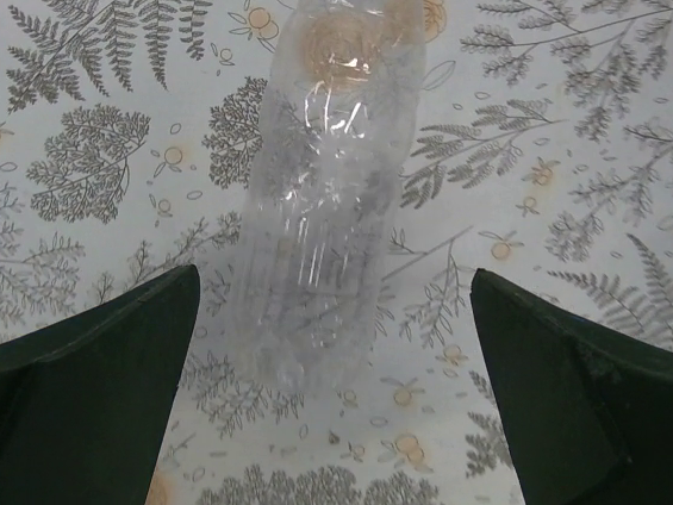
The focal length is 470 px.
- So if I just push forward from here, do I pass within 3 centimetres of the bottle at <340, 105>? Write 1 for yes and 0 for no.
= 1
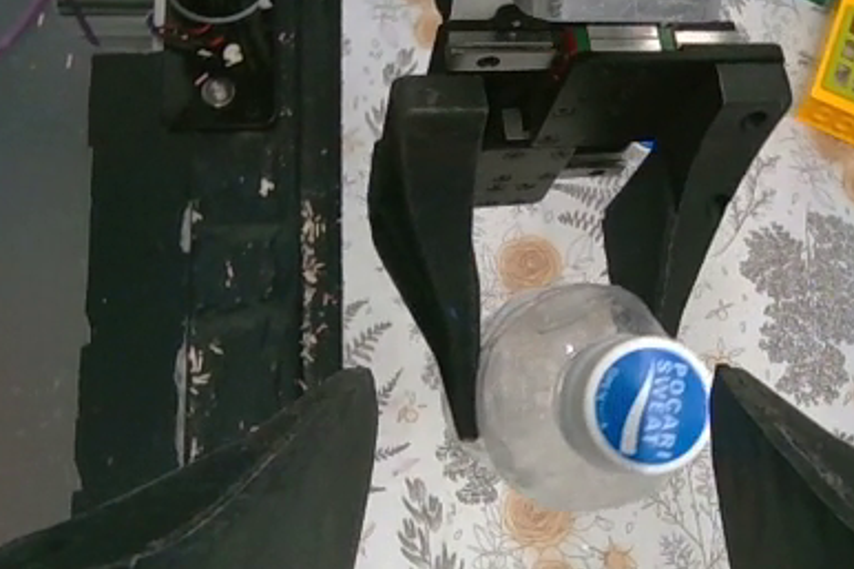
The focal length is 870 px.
- So if I just push forward from here, do I pass within 1.7 centimetres of the bottle at <591, 401>? Write 1 for yes and 0 for no.
= 0
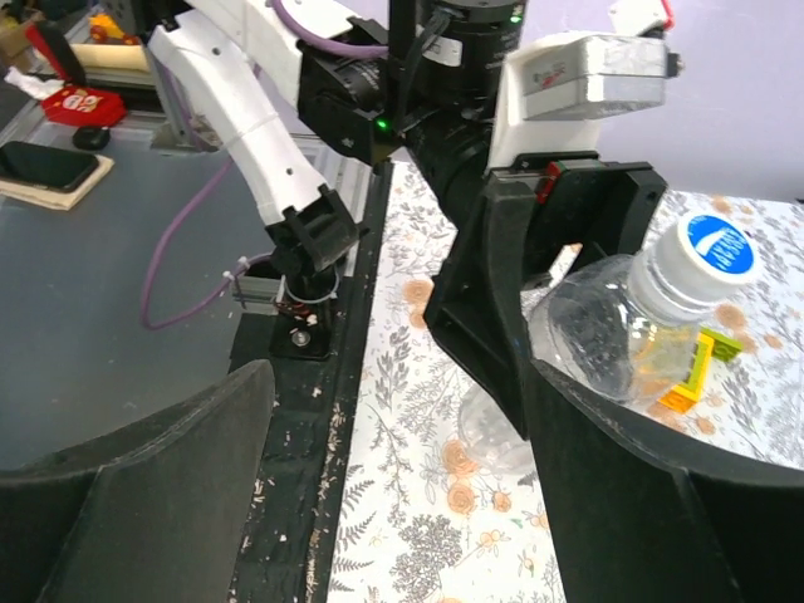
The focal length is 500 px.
- So if I just push forward from here, do I pass within 5 centimetres of the blue label? Write 1 for yes and 0 for no.
= 0
